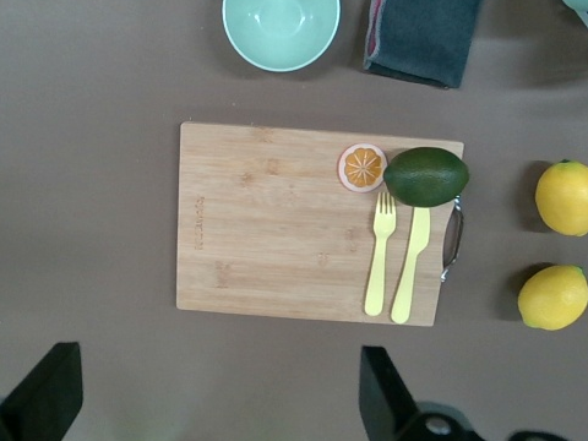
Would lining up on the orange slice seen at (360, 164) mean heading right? yes
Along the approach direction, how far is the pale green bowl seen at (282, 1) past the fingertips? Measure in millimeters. 377 millimeters
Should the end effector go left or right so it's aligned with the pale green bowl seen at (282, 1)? right
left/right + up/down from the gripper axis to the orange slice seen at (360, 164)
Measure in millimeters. right 135 millimeters / up 38 millimeters
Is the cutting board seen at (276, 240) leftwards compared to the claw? no
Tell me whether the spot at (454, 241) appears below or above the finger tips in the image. above
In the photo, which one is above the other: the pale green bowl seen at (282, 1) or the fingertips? the pale green bowl seen at (282, 1)
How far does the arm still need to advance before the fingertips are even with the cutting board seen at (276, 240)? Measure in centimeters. 41.0 centimeters
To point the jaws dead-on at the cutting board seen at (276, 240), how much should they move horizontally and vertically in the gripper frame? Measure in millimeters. right 38 millimeters / down 56 millimeters
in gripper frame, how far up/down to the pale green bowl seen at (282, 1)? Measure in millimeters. up 216 millimeters
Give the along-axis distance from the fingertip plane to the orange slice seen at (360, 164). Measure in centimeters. 39.0 centimeters
